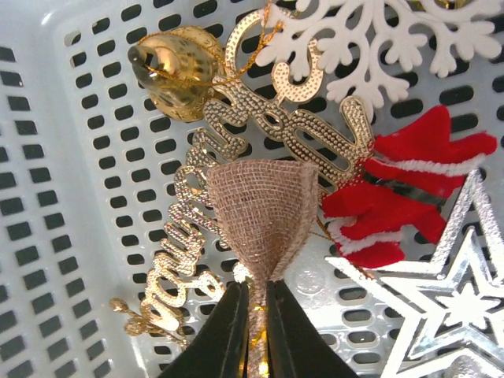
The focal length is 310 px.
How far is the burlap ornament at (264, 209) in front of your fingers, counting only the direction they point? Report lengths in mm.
17 mm
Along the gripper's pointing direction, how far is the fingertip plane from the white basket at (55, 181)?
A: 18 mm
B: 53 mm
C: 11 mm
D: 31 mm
B: 53 mm
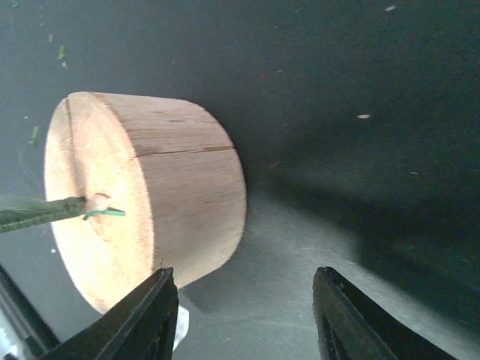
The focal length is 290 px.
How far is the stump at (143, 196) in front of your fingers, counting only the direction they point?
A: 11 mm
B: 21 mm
A: 11 mm
